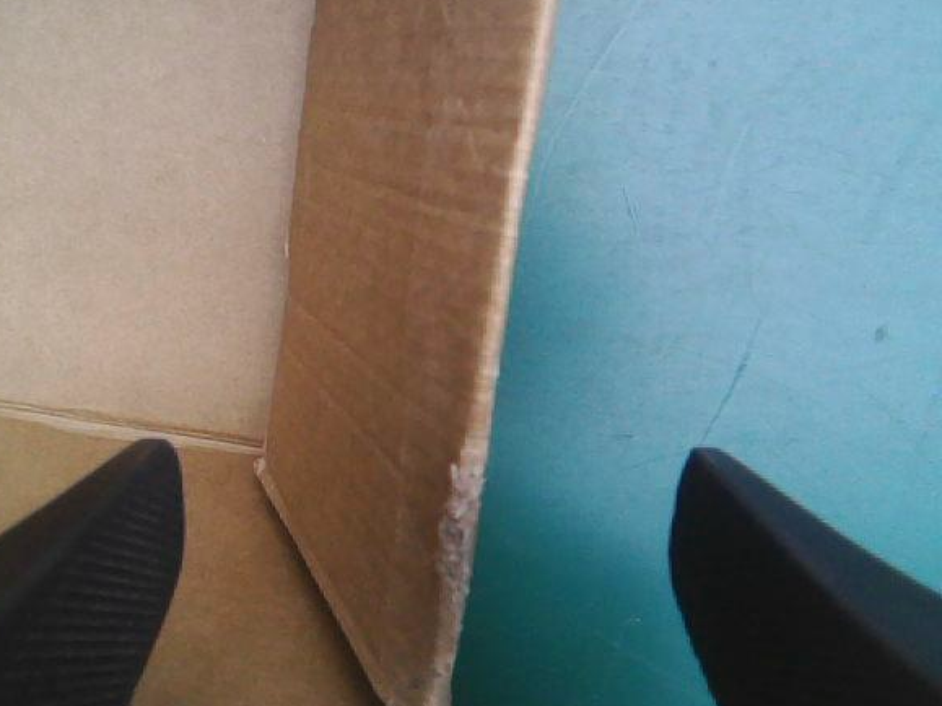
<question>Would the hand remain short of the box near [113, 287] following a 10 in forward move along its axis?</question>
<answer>No.</answer>
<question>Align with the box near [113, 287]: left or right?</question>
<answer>Left.</answer>
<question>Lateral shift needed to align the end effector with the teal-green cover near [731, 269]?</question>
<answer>3 in to the right.</answer>
